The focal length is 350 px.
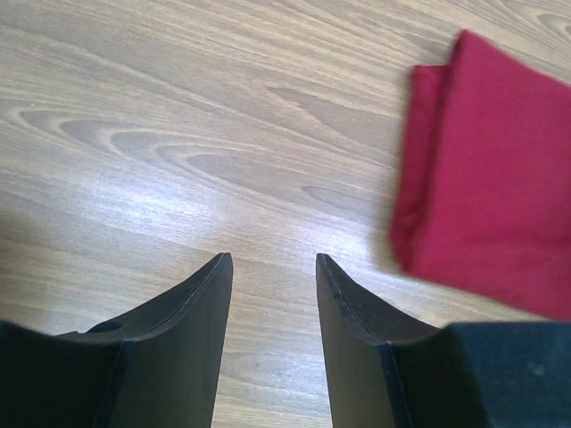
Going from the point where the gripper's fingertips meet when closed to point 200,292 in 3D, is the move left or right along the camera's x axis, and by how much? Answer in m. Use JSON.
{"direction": "left", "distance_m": 0.018}

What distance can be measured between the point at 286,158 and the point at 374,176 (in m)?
0.079

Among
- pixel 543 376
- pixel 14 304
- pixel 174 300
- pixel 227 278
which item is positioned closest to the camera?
pixel 543 376

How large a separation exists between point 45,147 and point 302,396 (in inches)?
10.72

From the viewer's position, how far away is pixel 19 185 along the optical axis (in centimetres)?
24.6

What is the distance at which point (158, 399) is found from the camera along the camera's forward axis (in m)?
0.065

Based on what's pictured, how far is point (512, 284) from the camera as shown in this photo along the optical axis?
302mm

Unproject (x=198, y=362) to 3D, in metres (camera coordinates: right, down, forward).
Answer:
(-0.023, 0.038, 0.090)

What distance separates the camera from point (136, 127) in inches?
10.44

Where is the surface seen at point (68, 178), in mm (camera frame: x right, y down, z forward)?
(-161, -29, 253)

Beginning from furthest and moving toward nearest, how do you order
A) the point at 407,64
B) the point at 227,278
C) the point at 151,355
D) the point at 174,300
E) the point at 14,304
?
the point at 407,64
the point at 14,304
the point at 227,278
the point at 174,300
the point at 151,355

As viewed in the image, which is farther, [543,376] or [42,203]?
[42,203]

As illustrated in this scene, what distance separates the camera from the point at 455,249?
0.281 metres

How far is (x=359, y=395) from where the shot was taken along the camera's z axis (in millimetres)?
63

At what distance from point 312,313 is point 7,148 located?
25.7 centimetres

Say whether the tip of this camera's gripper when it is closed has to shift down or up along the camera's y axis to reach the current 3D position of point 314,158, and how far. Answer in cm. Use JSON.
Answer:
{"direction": "up", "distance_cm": 6.9}

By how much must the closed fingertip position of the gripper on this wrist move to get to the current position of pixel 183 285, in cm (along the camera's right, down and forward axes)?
(-2.5, 0.1, -4.5)

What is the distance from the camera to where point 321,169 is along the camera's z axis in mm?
294

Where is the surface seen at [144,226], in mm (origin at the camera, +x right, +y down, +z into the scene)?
(-108, 6, 262)

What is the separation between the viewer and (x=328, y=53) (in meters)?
0.302

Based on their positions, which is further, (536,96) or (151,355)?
(536,96)

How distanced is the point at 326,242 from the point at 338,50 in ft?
0.554

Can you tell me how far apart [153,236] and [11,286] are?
10.0cm

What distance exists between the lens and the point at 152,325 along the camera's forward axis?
7.4 cm

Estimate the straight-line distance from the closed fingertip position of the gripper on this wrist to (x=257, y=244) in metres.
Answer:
0.131

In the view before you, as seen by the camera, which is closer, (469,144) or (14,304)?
(14,304)

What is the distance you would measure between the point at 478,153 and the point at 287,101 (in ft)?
0.549
